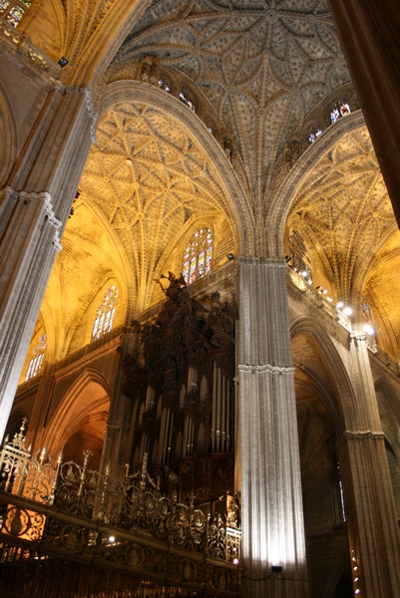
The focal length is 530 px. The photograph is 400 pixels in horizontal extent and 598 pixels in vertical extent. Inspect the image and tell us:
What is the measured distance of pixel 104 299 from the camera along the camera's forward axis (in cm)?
2172

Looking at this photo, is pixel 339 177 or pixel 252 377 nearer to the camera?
pixel 252 377

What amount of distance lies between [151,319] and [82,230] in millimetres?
5039

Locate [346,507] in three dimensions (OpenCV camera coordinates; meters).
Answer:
(4.24, 6.04, 15.23)

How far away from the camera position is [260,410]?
1249 centimetres

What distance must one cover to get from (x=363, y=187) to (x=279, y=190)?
13.5 ft

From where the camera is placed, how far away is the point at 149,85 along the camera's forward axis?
597 inches

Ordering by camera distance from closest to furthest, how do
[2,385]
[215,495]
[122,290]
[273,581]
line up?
1. [2,385]
2. [273,581]
3. [215,495]
4. [122,290]

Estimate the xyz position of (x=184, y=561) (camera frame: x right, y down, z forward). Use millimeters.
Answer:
(-288, 4747, 9516)

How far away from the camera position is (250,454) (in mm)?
11750

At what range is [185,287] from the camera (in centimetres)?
1659

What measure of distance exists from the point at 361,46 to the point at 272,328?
31.0ft

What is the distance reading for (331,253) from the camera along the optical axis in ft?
67.2

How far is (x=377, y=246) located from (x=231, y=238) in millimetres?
6132

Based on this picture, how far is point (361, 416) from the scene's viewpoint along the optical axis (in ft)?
54.4

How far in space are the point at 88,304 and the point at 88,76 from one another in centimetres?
1209

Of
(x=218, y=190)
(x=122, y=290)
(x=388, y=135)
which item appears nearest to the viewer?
(x=388, y=135)

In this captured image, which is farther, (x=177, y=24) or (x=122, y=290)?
(x=122, y=290)

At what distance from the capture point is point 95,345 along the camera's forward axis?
64.5 ft

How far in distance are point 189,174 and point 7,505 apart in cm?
1313

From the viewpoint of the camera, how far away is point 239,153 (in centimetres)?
1734

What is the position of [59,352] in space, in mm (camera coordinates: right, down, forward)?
(-5752, 2182, 21547)

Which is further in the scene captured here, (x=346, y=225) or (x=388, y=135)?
(x=346, y=225)
